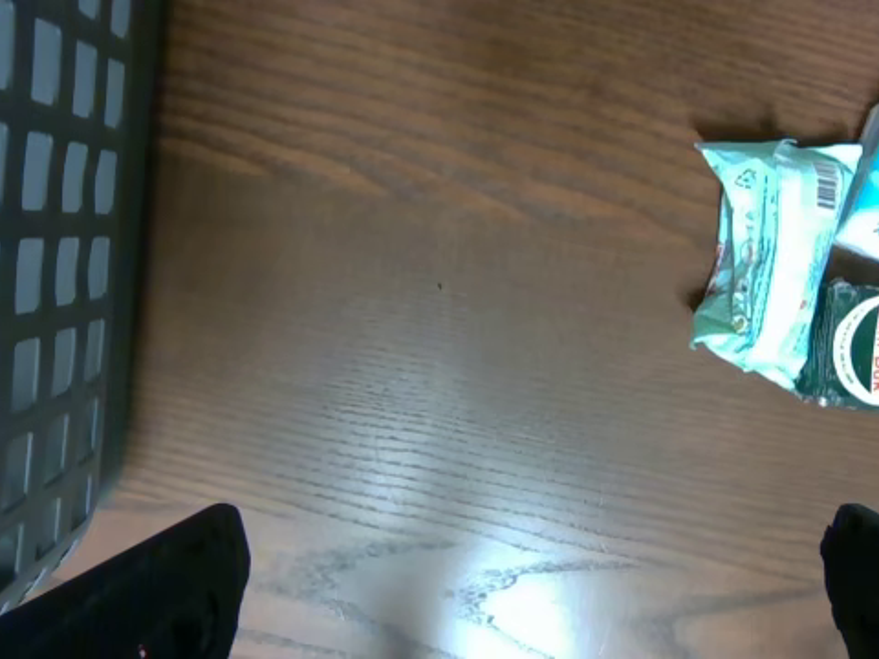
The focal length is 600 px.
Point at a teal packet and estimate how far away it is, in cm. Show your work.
Pixel: (784, 182)
Endpoints: (766, 376), (779, 141)
Span in the image = sqrt((779 - 766)^2 + (376 - 141)^2) = 235 px
Physical span ≈ 11.7 cm
Depth = focal length * physical span / span in the image = 600 * 11.7 / 235 = 29.9 cm
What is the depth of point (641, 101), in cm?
30.4
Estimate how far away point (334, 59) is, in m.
0.292
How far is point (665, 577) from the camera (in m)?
0.344
